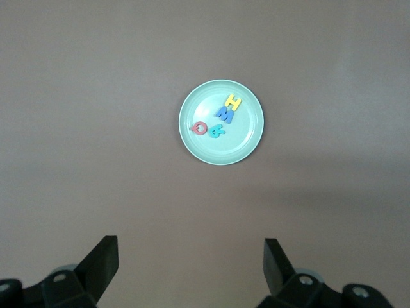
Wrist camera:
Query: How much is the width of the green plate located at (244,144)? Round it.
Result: about 20 centimetres
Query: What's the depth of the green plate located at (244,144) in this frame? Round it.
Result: about 60 centimetres
